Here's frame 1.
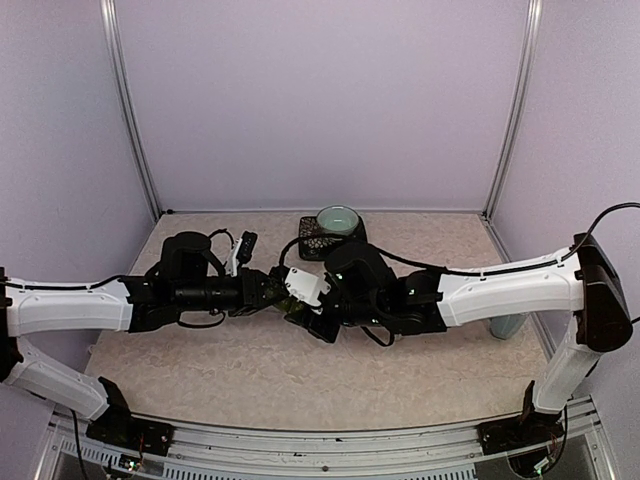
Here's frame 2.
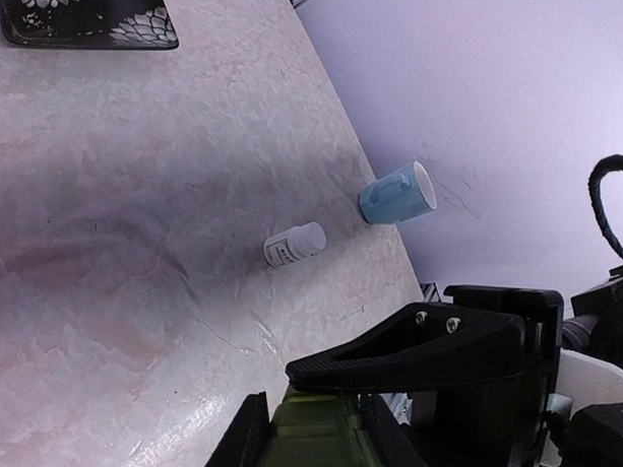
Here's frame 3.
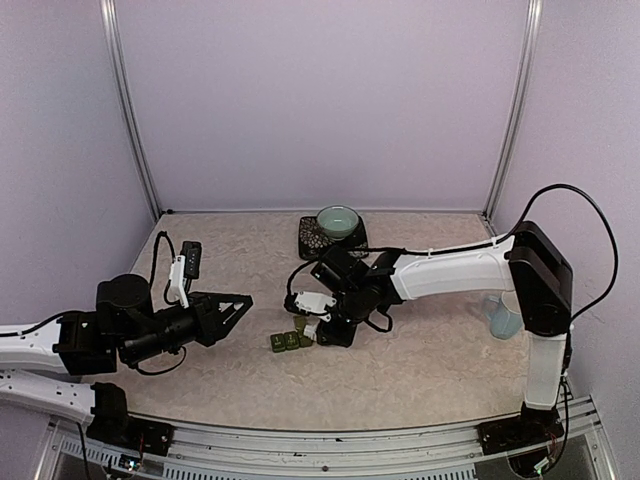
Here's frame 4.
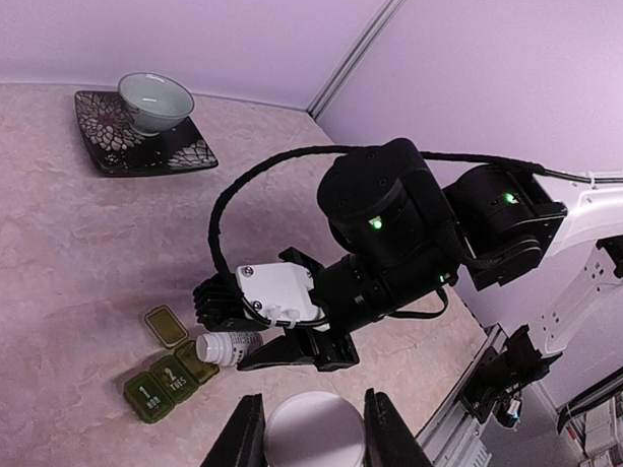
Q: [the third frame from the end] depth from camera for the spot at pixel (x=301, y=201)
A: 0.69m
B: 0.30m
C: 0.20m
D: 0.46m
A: D: 0.46m
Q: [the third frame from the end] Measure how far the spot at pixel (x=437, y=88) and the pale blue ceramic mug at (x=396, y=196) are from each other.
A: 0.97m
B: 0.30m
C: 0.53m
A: B: 0.30m
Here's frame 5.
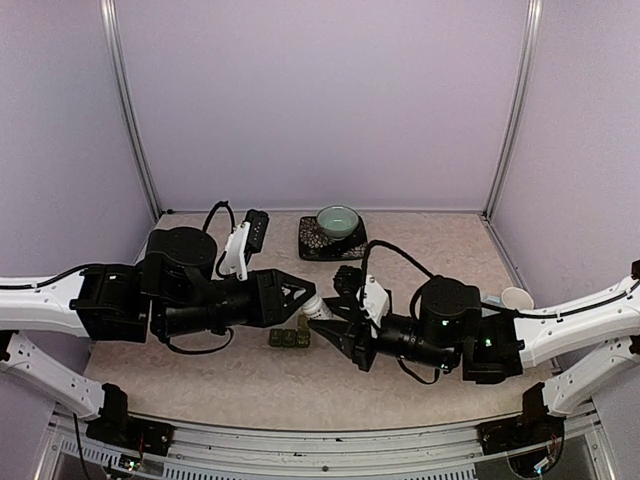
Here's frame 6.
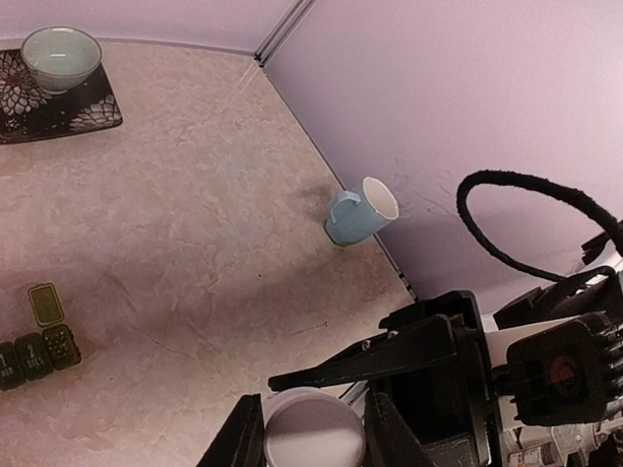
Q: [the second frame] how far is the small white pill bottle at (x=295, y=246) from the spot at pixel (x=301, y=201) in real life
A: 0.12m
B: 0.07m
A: A: 0.12m
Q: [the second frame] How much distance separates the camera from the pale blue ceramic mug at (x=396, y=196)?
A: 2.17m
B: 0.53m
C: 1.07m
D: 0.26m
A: B: 0.53m
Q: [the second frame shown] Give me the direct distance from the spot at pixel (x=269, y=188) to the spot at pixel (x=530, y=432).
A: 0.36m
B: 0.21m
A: A: 0.36m
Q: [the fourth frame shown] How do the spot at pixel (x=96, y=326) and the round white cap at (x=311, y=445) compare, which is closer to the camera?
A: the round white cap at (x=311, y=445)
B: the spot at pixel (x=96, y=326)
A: A: the round white cap at (x=311, y=445)
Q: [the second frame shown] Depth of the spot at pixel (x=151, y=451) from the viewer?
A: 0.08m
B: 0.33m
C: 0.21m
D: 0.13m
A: C: 0.21m
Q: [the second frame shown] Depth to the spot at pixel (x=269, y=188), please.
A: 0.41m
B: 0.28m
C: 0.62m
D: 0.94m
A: A: 0.41m
